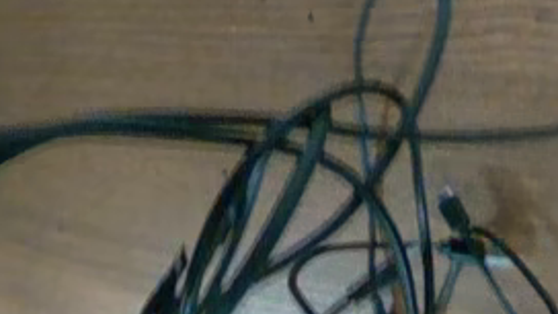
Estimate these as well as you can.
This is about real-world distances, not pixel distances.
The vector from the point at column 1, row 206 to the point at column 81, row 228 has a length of 11.7 centimetres.
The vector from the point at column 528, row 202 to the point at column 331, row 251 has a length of 11.9 centimetres.
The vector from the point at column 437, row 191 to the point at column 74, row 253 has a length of 32.1 centimetres.
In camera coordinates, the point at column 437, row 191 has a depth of 35.2 centimetres.
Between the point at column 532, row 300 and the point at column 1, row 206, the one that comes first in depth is the point at column 532, row 300.
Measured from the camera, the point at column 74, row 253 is 54.2 centimetres away.
